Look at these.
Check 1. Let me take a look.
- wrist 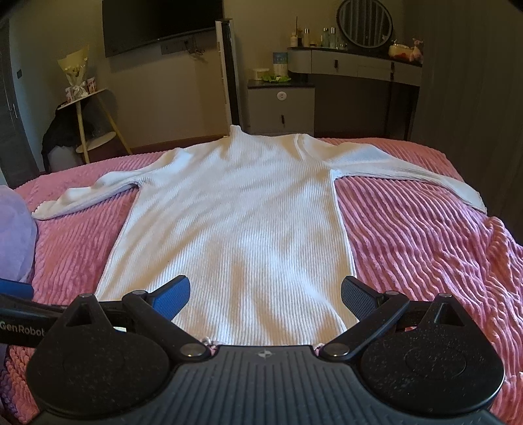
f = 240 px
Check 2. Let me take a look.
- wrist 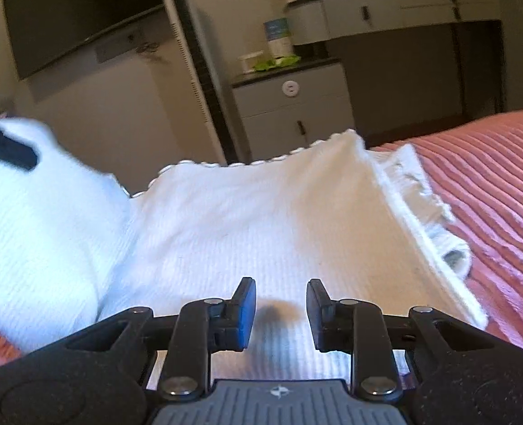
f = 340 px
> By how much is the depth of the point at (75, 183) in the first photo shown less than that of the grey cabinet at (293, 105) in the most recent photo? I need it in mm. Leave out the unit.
613
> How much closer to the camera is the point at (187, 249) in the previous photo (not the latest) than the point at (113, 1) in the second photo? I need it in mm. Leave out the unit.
935
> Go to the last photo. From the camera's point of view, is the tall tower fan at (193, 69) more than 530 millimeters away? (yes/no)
yes
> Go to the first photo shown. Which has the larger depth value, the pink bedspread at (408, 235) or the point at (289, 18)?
point at (289, 18)
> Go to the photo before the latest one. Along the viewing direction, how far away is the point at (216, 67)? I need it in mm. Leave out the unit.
1560
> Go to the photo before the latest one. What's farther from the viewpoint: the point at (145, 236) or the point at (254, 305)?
point at (145, 236)
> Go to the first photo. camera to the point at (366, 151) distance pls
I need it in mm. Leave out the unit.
507
